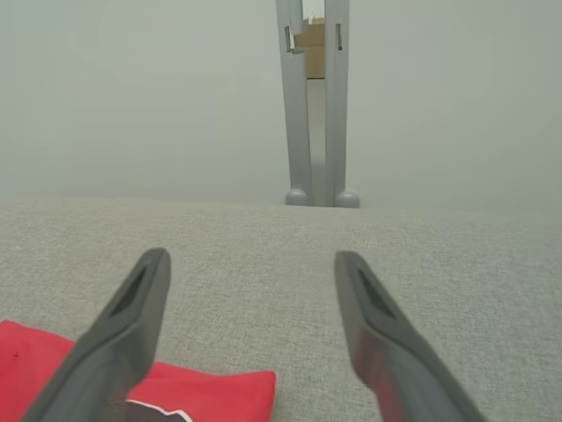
(1) depth from camera for the point at 483,82
Solution: 600 mm.
(2) What's the z-distance of the point at 241,55 from the camera?
Solution: 643 mm.
(3) Tell me how far into the scene the point at 53,213 sits, measured from the camera.
Solution: 460 mm.
(4) Tell me whether the point at 381,83 is closer to the camera than the point at 296,266.
Solution: No.
(5) What's the camera's distance to the point at 394,417?
Solution: 73 mm.
(6) Tell me how far into the scene the point at 406,403 sits, measured from the camera.
Solution: 70 mm.
